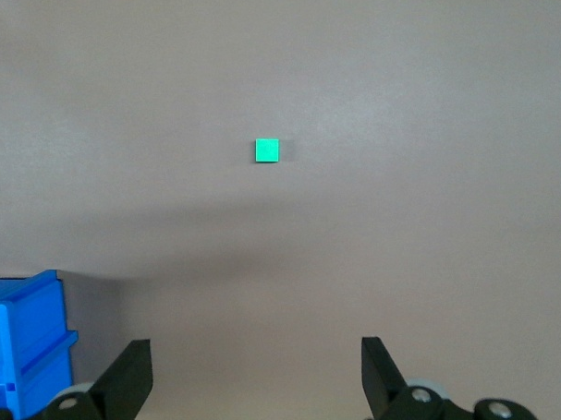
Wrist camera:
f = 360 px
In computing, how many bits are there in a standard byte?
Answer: Eight bits
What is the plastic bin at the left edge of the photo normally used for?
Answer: It is normally used for holding or storing items.
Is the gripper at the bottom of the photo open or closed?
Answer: The gripper is open, as its two fingers are held well apart.
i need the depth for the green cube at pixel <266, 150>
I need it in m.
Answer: 0.565
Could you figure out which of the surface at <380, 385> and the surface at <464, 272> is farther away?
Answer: surface at <464, 272>
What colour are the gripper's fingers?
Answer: Black
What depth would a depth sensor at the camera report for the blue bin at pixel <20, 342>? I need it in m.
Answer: 0.529
